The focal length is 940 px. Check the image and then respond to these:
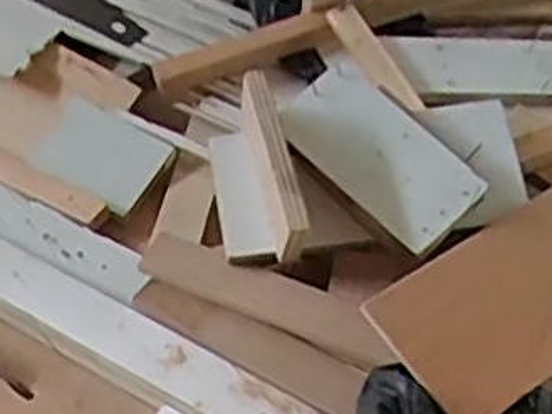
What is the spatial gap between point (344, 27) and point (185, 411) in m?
0.458

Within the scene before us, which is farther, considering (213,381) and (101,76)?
(101,76)

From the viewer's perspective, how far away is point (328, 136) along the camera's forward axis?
0.841 meters

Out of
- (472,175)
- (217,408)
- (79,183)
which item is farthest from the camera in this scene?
(79,183)

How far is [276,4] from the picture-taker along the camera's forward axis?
3.531 feet

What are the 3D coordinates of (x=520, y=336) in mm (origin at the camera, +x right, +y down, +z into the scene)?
(204, 109, 799)

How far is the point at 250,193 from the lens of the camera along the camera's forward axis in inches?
33.55

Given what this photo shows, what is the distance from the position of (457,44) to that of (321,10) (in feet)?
0.491

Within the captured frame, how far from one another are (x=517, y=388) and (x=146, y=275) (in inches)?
12.99

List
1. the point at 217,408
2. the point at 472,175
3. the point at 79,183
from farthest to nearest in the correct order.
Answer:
1. the point at 79,183
2. the point at 472,175
3. the point at 217,408

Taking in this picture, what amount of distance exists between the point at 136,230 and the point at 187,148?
101mm

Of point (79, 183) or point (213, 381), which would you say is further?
point (79, 183)

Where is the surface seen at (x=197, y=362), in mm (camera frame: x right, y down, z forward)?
(-65, 130, 771)

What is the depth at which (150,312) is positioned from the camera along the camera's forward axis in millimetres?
811

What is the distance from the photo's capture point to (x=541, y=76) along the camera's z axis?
102.2cm

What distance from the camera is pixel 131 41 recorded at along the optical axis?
1.046 metres

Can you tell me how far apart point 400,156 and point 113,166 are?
28.3 centimetres

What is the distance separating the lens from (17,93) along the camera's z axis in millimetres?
995

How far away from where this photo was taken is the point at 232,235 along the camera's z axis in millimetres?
852

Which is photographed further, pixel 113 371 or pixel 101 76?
pixel 101 76

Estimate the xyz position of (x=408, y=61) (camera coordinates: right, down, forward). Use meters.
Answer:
(0.133, -0.147, 0.983)

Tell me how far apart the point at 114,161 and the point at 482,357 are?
402 mm

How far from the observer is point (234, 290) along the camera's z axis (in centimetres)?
81.1
